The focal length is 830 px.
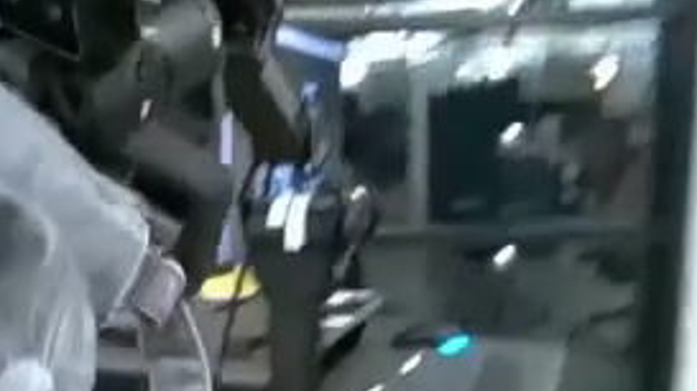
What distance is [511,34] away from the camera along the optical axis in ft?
11.728

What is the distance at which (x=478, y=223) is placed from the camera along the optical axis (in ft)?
11.878

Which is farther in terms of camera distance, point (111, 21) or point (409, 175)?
point (409, 175)

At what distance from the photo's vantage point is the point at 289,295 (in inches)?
25.52

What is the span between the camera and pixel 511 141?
3.603m

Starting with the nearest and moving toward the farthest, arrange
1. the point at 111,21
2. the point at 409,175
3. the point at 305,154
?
the point at 111,21 < the point at 305,154 < the point at 409,175

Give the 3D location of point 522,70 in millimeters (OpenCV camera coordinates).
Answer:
(655, -480, 3585)

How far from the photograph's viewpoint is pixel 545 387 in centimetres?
139.4

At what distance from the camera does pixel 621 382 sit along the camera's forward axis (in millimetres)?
3683

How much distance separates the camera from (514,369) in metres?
1.436

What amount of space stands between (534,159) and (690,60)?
25.97 inches

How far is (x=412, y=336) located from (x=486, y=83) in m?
2.158

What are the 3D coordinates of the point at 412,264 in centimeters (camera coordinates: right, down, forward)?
(25.0, 29.7, 360.4)

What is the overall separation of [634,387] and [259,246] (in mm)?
3364

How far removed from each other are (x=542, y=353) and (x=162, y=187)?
1.343 m

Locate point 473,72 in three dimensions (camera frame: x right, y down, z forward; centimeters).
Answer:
(47.0, -47.6, 357.8)

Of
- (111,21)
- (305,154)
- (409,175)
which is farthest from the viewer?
(409,175)

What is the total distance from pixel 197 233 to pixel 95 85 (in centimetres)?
6.6

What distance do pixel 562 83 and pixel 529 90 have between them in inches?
4.94

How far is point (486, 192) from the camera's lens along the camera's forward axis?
11.859 ft

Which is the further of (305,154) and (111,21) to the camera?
(305,154)

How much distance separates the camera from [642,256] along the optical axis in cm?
365.3
